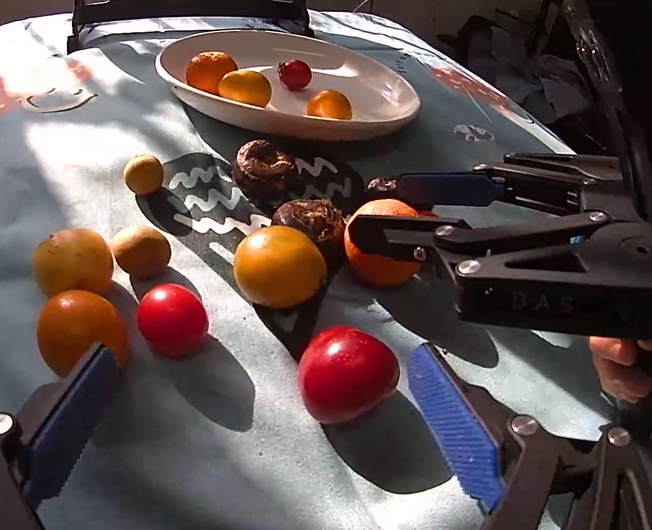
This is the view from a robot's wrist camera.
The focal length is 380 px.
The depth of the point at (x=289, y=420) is 146mm.
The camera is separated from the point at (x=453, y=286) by 119mm.
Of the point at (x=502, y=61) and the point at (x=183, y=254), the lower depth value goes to the point at (x=183, y=254).
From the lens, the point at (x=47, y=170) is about 203mm away.
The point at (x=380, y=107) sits 366mm from the camera.
